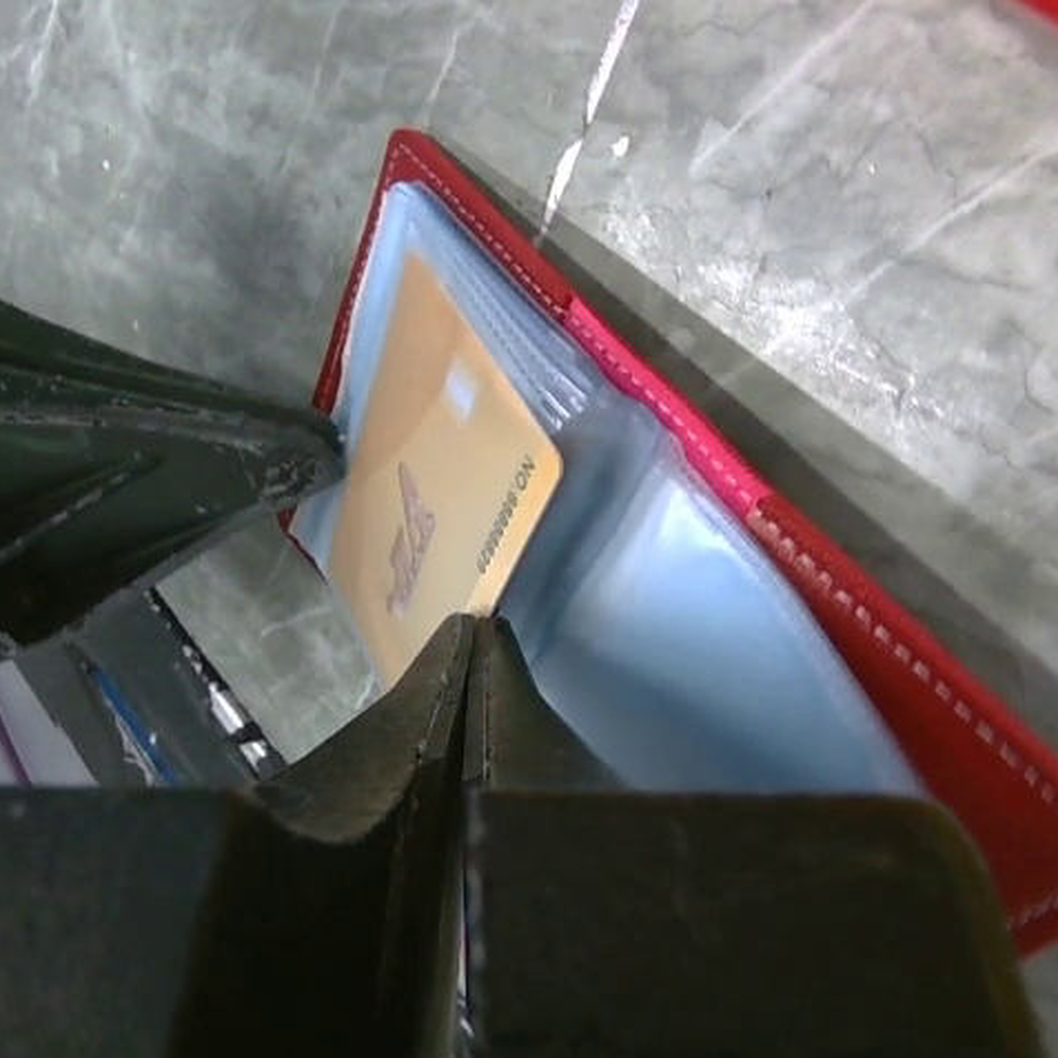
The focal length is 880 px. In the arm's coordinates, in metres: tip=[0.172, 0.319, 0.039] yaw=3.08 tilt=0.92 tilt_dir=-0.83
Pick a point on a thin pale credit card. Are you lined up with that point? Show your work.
Thin pale credit card: at (455, 466)
Where the gripper would land, going straight down: (568, 599)
Gap right in the image ≈ -0.011 m
Gap up in the image ≈ 0.026 m
Image right, in the arm's axes = (cos(yaw), sin(yaw)) = (cos(3.08), sin(3.08)) = (-0.998, 0.062)
Image up, in the arm's axes = (-sin(yaw), cos(yaw)) = (-0.062, -0.998)
Move = gap right × image right + gap up × image up = -0.011 × (-0.998, 0.062) + 0.026 × (-0.062, -0.998) = (0.009, -0.027) m
Goal = tip + move = (0.172, 0.319) + (0.009, -0.027) = (0.181, 0.292) m
Distance to move = √(0.009² + (-0.027)²) = 0.028 m
Lined up (within 0.02 m)? 0.028 ≥ 0.02, so no
